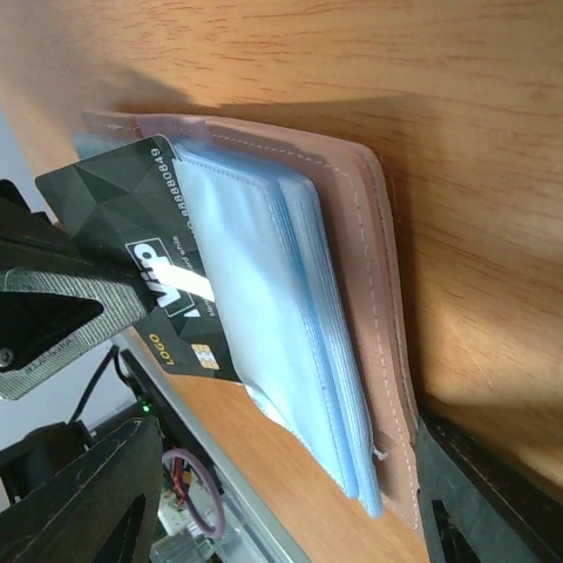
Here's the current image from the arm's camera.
| gap fingertips the black card near (116, 199) | 87 millimetres |
